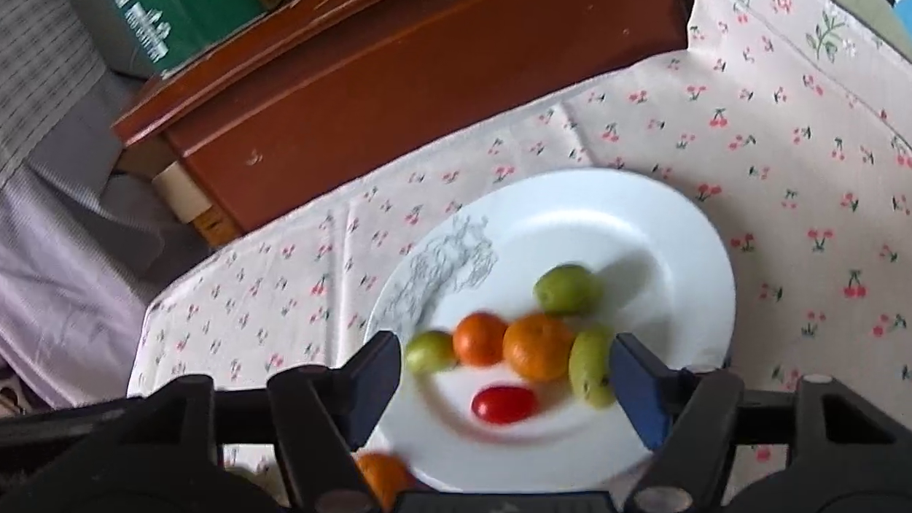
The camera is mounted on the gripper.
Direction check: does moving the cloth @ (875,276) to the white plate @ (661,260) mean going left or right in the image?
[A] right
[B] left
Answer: [B]
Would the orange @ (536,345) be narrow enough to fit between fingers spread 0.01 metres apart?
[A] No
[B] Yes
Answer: [A]
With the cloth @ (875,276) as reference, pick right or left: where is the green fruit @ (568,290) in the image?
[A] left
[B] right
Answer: [A]
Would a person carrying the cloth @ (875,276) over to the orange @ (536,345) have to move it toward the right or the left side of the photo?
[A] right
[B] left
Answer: [B]
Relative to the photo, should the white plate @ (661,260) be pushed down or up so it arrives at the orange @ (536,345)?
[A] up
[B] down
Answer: [B]
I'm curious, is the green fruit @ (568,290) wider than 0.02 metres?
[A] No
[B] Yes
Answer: [B]
